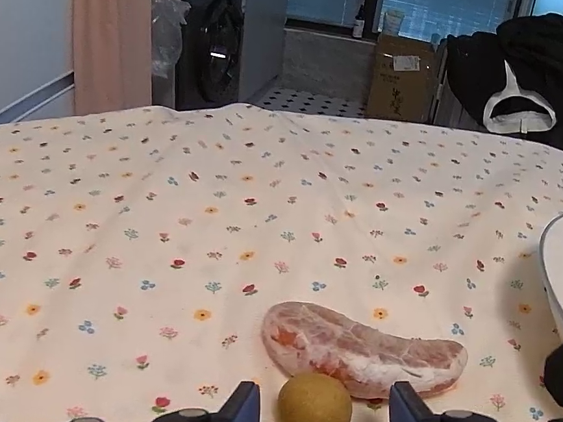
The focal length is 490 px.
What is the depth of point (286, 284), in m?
0.239
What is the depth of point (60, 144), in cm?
33.0
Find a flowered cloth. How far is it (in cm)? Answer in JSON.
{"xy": [23, 279], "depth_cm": 21.1}
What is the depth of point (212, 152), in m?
0.334
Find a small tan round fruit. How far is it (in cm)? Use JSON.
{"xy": [315, 408], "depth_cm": 16.4}
